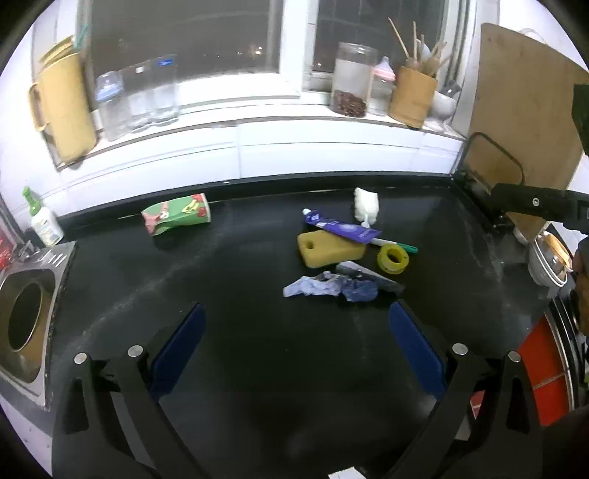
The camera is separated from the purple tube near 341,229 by 0.374 meters.
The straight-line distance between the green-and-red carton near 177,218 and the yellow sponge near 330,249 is 0.284 meters.
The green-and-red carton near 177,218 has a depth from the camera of 0.384 meters.
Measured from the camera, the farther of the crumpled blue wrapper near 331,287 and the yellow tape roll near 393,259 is the yellow tape roll.
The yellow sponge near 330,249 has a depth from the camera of 0.357 meters.
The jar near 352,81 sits 0.370 meters from the camera.
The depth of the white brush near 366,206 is 0.445 meters.
